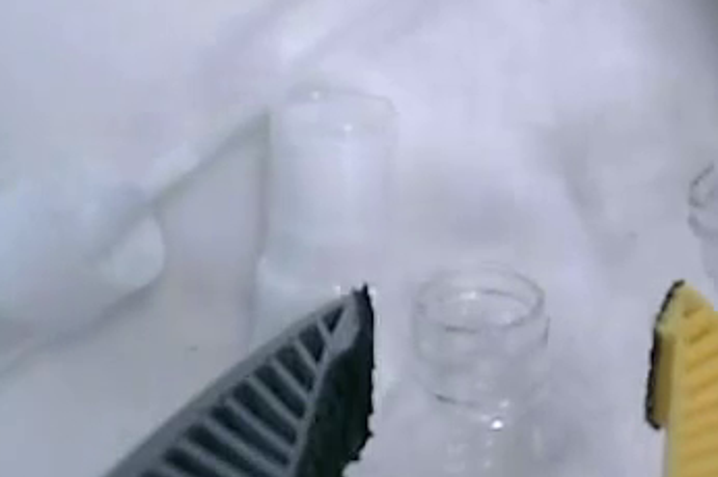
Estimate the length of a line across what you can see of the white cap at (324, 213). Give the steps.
True span ≈ 1.9 cm
Edge pixels: (266, 209), (388, 219)
Span in pixels = sqrt((388 - 266)^2 + (219 - 209)^2) = 122 px
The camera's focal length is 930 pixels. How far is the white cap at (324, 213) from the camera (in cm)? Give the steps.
Depth = focal length * true span / span in pixels = 930 * 1.9 / 122 = 14.5 cm
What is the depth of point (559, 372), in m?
0.16
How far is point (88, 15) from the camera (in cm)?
13.9
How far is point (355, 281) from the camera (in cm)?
15.2
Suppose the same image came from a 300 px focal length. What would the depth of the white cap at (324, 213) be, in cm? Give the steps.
Depth = focal length * true span / span in pixels = 300 * 1.9 / 122 = 4.7 cm
